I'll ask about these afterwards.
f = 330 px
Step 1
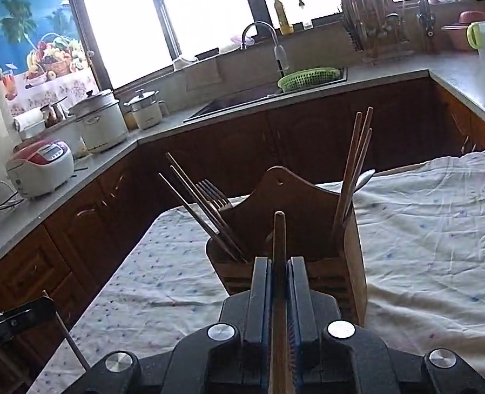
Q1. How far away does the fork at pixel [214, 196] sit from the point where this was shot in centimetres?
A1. 37.6

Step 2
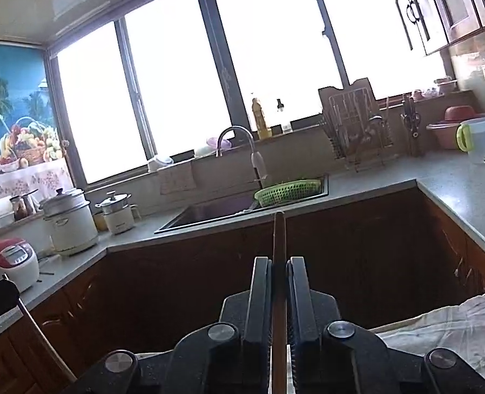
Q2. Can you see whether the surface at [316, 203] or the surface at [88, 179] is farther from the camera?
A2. surface at [88, 179]

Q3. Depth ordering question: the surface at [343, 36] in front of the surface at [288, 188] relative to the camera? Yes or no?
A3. no

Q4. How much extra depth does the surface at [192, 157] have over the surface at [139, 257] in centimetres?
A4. 49.9

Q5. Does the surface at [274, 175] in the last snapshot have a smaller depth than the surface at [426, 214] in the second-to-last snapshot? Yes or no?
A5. no

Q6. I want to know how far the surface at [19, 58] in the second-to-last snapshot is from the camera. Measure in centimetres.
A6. 157.5

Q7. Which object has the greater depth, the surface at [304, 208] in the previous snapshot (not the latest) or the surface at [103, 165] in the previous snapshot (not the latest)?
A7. surface at [103, 165] in the previous snapshot (not the latest)

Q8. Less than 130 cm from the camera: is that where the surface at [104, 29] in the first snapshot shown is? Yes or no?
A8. no

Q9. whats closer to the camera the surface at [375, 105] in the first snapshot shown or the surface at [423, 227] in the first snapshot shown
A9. surface at [423, 227] in the first snapshot shown

